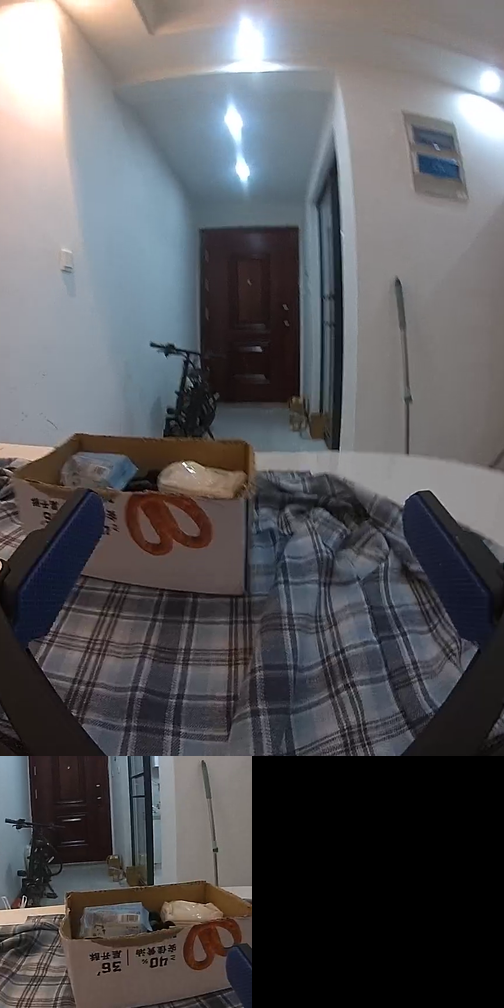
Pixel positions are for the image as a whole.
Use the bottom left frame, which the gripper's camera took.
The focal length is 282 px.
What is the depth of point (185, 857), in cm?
168.7
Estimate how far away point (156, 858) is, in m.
2.73
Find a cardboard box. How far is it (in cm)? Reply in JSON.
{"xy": [157, 958], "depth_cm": 26.4}
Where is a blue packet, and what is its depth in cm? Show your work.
Position in the image: (113, 919)
Edges: (81, 925), (148, 917)
Size in pixels = √((148 − 81)² + (925 − 917)²) = 67 px
Physical size ≈ 7.7 cm
Depth = focal length × physical size / size in pixels = 282 × 7.7 / 67 = 32.4 cm
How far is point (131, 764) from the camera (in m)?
3.00
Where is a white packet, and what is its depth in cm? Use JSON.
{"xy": [186, 909], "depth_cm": 34.0}
